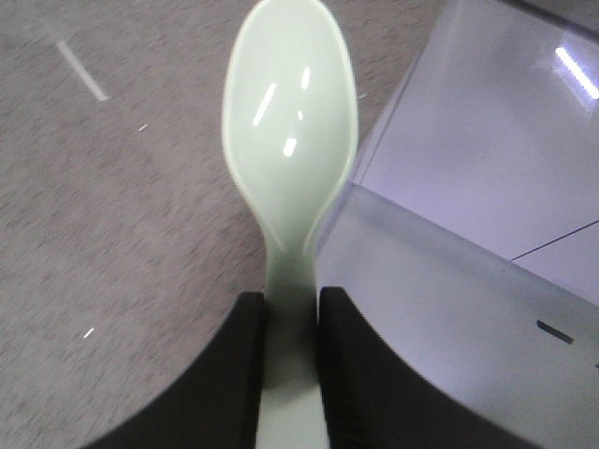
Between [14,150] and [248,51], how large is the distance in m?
0.434

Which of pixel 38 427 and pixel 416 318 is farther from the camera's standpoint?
pixel 416 318

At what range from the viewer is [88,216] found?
1.423 ft

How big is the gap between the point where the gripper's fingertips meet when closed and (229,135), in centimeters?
5.2

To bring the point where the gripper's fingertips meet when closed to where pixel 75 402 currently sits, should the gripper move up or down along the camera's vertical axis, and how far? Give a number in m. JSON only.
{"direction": "down", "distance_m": 0.127}

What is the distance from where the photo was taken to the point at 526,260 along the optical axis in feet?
3.815

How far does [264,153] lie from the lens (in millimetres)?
119

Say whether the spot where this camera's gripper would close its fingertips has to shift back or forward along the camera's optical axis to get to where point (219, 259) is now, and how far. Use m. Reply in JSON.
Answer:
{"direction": "forward", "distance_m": 0.295}

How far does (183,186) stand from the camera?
1.457 feet

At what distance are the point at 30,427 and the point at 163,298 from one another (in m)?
0.137

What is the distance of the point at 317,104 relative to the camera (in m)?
0.111

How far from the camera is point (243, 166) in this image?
4.83 inches

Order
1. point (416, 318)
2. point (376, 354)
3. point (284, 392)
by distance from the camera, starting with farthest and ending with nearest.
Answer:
point (416, 318) → point (284, 392) → point (376, 354)

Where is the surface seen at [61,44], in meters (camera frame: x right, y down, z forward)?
(-0.253, -0.178, 0.517)

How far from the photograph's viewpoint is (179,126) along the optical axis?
1.545 feet

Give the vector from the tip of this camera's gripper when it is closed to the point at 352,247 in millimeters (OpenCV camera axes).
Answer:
(169, 87, 1132)

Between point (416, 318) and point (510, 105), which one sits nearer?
point (510, 105)

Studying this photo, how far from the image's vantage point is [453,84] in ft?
2.372

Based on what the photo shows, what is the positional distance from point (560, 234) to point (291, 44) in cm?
103.2

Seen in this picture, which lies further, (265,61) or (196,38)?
(196,38)

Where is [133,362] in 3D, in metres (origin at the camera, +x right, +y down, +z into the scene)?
(-0.128, 0.130, 0.382)

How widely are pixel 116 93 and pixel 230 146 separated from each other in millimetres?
412

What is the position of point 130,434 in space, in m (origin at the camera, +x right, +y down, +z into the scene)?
(-0.021, 0.030, 0.062)

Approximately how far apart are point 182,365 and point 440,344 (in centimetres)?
99.7

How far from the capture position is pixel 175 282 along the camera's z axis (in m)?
0.408

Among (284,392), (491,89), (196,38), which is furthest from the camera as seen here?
(491,89)

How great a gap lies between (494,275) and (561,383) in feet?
1.031
